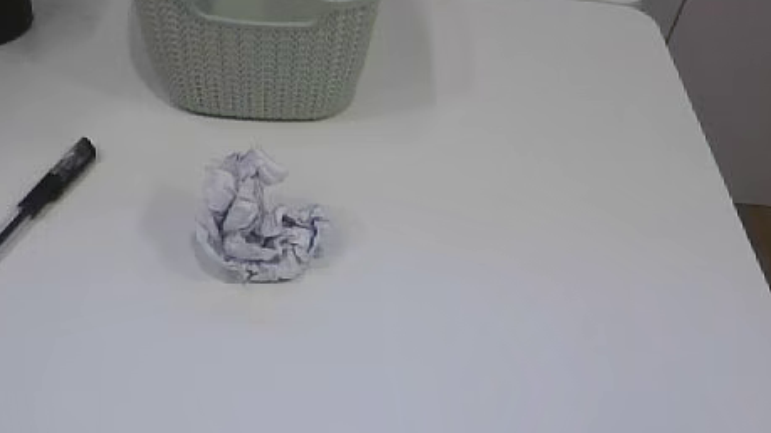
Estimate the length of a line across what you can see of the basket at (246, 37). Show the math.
True size ~ 13.4 cm
Opposite edges: (145, 40), (368, 40)
Apparent size = 368 - 145 = 223 px
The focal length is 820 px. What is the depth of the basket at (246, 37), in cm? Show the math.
Depth = focal length * true size / apparent size = 820 * 13.4 / 223 = 49.3 cm
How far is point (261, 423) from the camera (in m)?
0.390
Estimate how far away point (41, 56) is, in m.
0.559
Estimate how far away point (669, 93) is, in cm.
61.8
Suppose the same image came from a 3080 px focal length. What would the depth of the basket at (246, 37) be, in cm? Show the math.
Depth = focal length * true size / apparent size = 3080 * 13.4 / 223 = 185.1 cm
